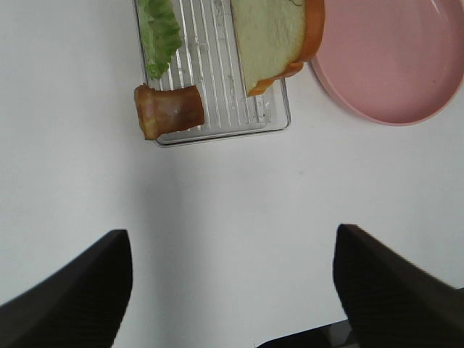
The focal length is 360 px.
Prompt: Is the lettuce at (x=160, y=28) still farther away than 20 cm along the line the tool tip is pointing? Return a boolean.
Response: true

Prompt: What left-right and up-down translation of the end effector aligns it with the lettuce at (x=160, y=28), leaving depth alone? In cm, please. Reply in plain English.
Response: About 6.6 cm left and 6.6 cm up.

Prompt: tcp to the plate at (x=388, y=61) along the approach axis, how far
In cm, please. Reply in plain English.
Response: Approximately 33.6 cm.

